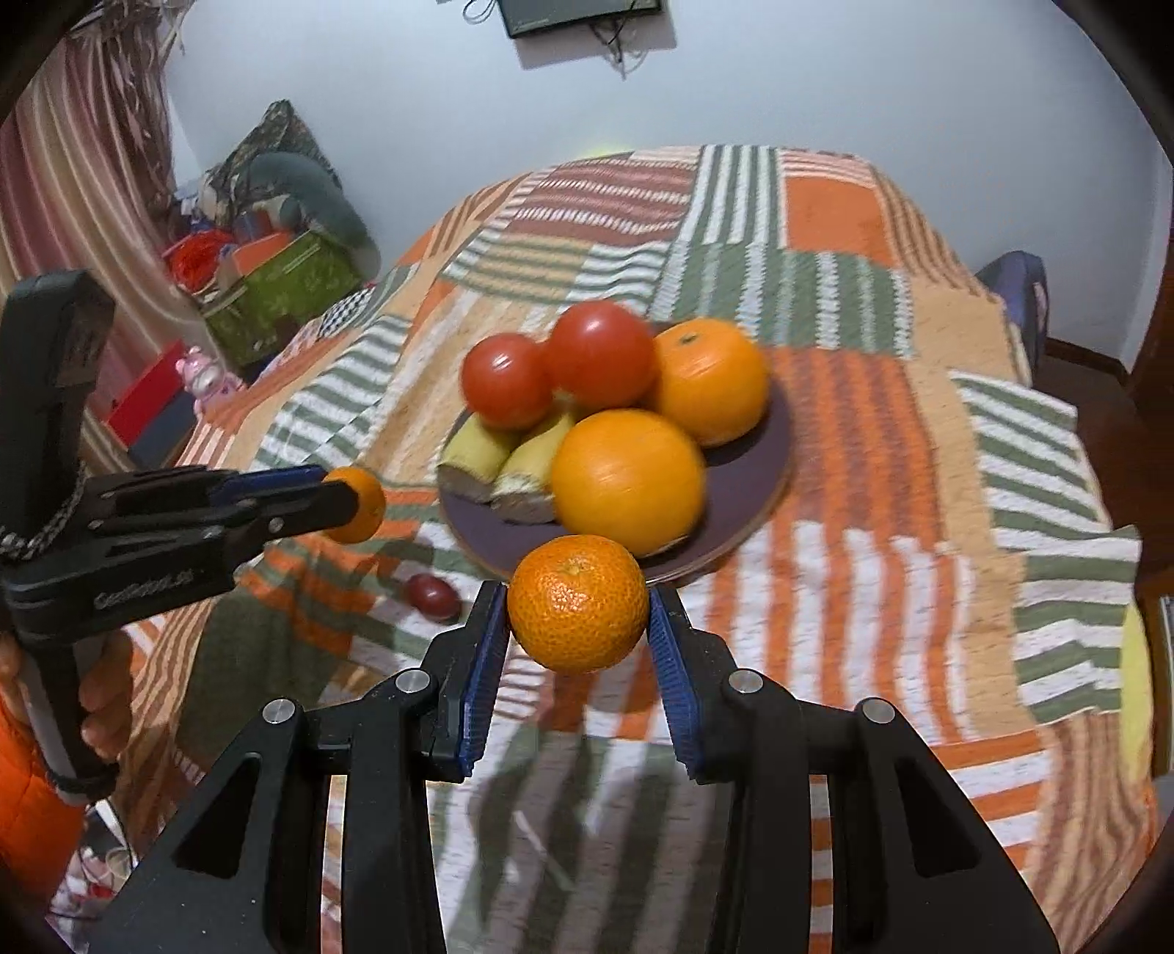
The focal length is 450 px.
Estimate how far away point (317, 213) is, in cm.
113.9
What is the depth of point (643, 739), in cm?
13.8
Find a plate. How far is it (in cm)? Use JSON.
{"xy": [748, 472], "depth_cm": 19.6}
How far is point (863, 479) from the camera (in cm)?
18.0
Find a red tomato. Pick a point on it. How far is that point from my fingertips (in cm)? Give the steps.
Where the fingertips would meet: pixel (576, 611), depth: about 12.9 cm
Red tomato: pixel (503, 372), depth: about 19.5 cm
Ahead = object depth - fingertip depth = 19.5 - 12.9 = 6.6 cm
Right of the fingertips: about -3.2 cm
Down from the fingertips: about -8.7 cm
Total distance = sqrt(ahead^2 + right^2 + down^2) = sqrt(6.6^2 + (-3.2)^2 + (-8.7)^2) = 11.4 cm
